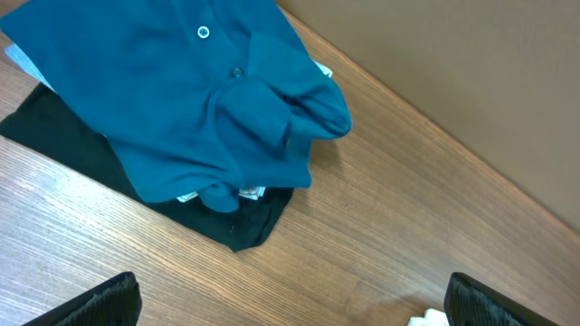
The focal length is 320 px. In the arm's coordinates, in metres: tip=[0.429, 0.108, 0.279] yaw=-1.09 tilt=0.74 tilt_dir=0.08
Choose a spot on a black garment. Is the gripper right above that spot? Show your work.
Black garment: pixel (44, 126)
Going straight down, the gripper lands at: (210, 255)
Gap right in the picture ≈ -0.175 m
Gap up in the picture ≈ 0.129 m
Picture right, in the arm's axes = (cos(yaw), sin(yaw)) = (cos(-1.09), sin(-1.09)) = (0.462, -0.887)
Picture up, in the arm's axes = (-sin(yaw), cos(yaw)) = (0.887, 0.462)
Move = gap right × picture right + gap up × picture up = -0.175 × (0.462, -0.887) + 0.129 × (0.887, 0.462) = (0.034, 0.215) m
Goal = tip + move = (0.429, 0.108) + (0.034, 0.215) = (0.463, 0.323) m
Length of the move = √(0.034² + 0.215²) = 0.218 m
Lined up (within 0.02 m)? 0.218 ≥ 0.02, so no
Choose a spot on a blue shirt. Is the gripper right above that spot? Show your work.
Blue shirt: pixel (189, 77)
Going straight down, the gripper lands at: (210, 255)
Gap right in the picture ≈ -0.037 m
Gap up in the picture ≈ 0.160 m
Picture right, in the arm's axes = (cos(yaw), sin(yaw)) = (cos(-1.09), sin(-1.09)) = (0.462, -0.887)
Picture up, in the arm's axes = (-sin(yaw), cos(yaw)) = (0.887, 0.462)
Move = gap right × picture right + gap up × picture up = -0.037 × (0.462, -0.887) + 0.160 × (0.887, 0.462) = (0.125, 0.107) m
Goal = tip + move = (0.429, 0.108) + (0.125, 0.107) = (0.554, 0.215) m
Length of the move = √(0.125² + 0.107²) = 0.165 m
Lined up (within 0.02 m)? 0.165 ≥ 0.02, so no
